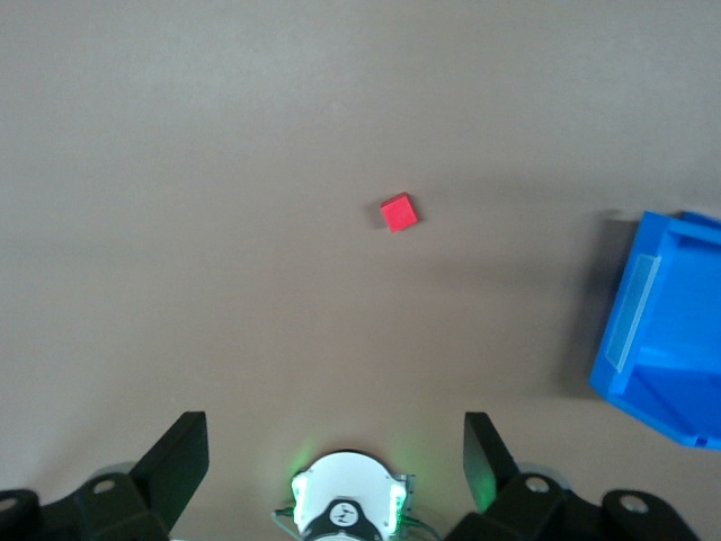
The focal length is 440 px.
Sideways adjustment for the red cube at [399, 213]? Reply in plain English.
The left/right displacement of the red cube at [399, 213] relative to the tool tip is 5.3 centimeters to the right.
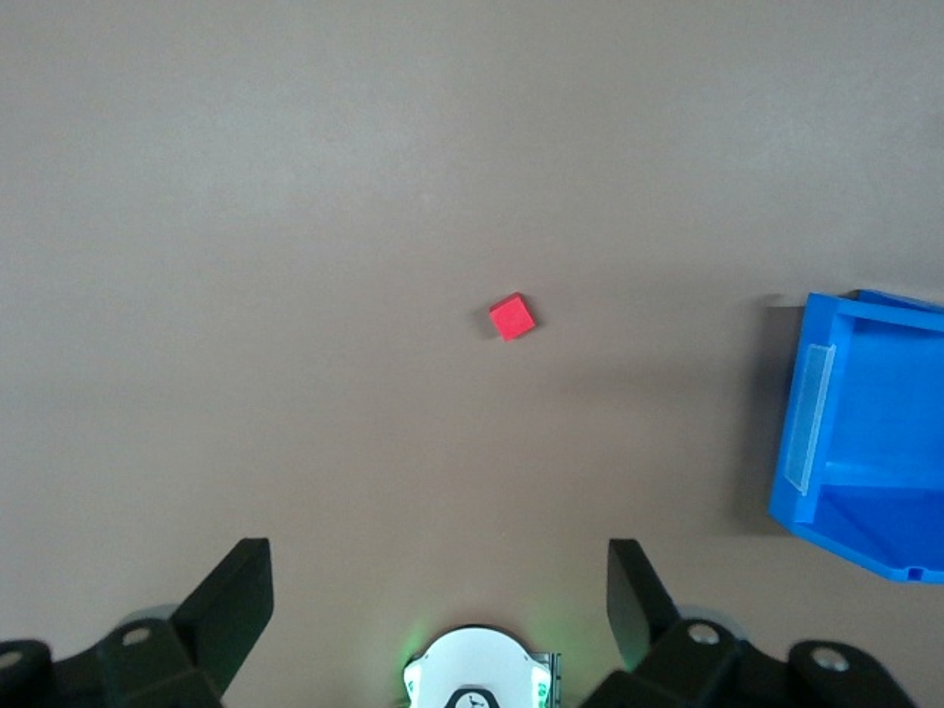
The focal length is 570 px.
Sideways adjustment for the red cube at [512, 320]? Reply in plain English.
The left/right displacement of the red cube at [512, 320] relative to the tool tip is 4.6 centimeters to the right.
